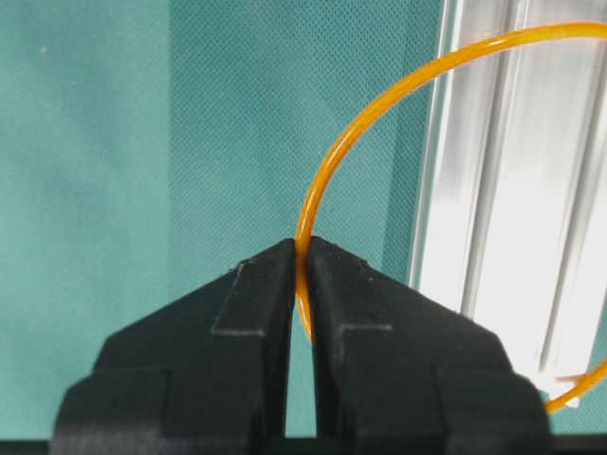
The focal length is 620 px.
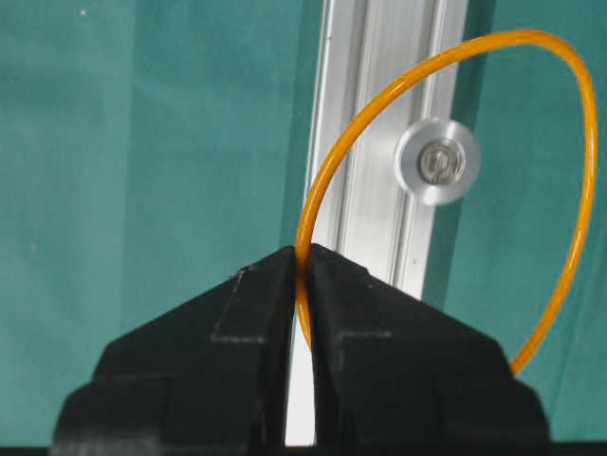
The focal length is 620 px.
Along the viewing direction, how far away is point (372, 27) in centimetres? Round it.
About 27 cm
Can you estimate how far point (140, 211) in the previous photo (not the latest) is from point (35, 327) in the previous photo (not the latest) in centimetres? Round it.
About 7 cm
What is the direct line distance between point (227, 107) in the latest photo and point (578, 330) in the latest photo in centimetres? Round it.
About 23 cm
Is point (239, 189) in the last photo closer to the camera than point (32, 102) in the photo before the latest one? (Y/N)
N
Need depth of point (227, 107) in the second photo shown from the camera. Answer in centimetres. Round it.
About 30 cm
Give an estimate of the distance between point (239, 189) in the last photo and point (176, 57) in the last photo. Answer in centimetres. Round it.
About 7 cm
